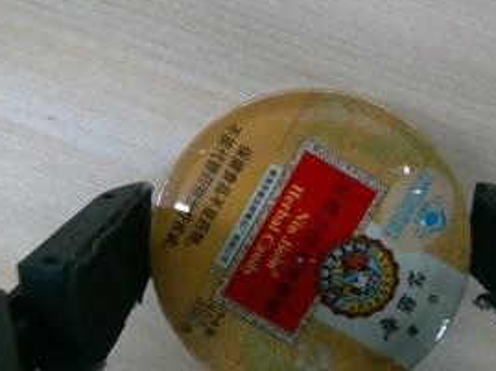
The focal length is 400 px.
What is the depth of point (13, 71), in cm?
10.6
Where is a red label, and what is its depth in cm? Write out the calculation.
Location: (323, 202)
Endpoints: (259, 312), (341, 172)
Apparent size = √((341 - 259)² + (312 - 172)²) = 162 px
Actual size ≈ 3.5 cm
Depth = focal length × actual size / apparent size = 400 × 3.5 / 162 = 8.6 cm
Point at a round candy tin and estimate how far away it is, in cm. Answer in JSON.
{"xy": [310, 226], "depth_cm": 8.5}
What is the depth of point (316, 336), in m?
0.088
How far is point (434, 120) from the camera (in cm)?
10.8
